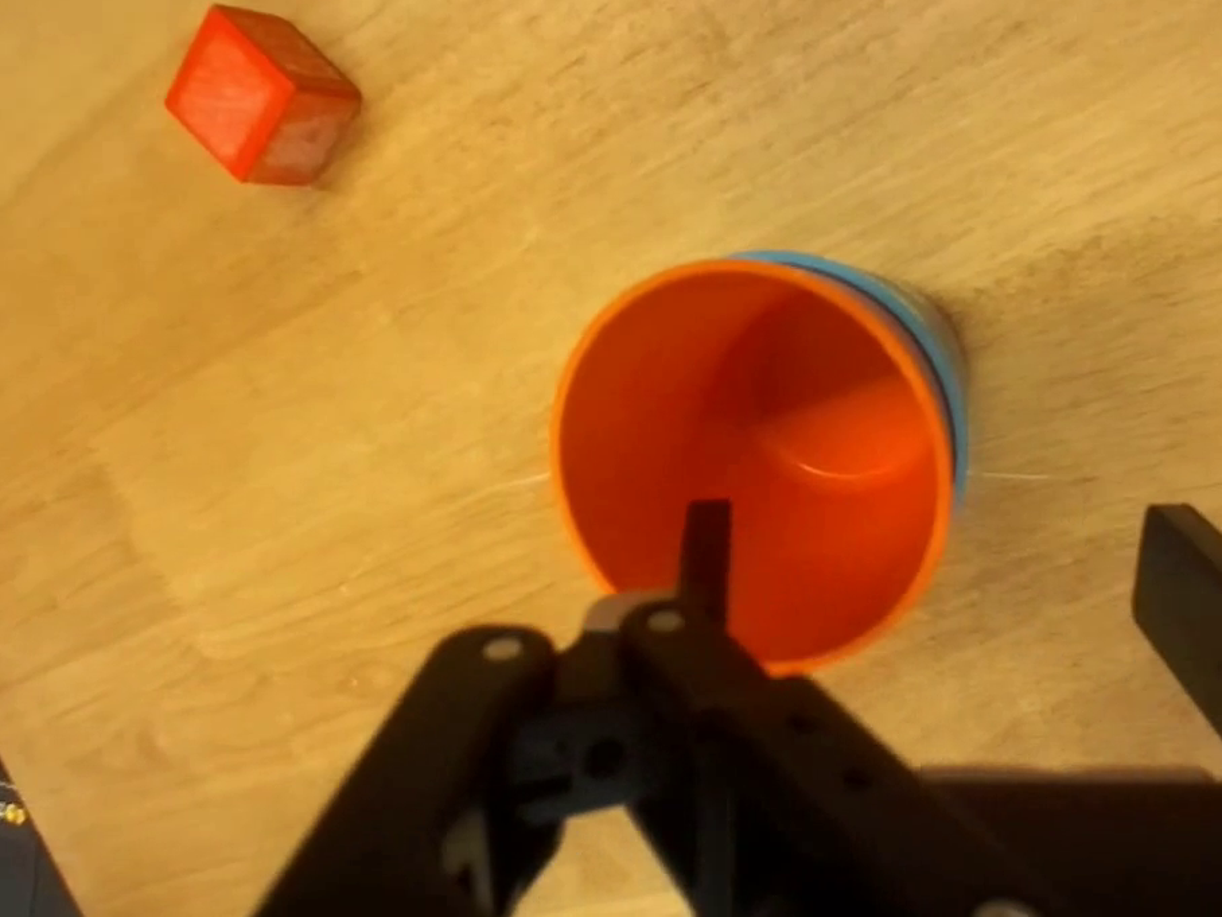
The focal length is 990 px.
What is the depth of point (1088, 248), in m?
0.248
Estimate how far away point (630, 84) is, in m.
0.276
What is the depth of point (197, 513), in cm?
36.9
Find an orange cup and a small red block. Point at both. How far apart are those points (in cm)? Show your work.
Orange cup: at (744, 396), depth ≈ 26.1 cm
Small red block: at (260, 97), depth ≈ 28.3 cm
Offset in the image plane ≈ 16.4 cm
Depth offset = 28.3 - 26.1 = 2.2 cm
Distance = sqrt(offset in the image plane^2 + depth offset^2) = sqrt(16.4^2 + 2.2^2) = 16.5 cm
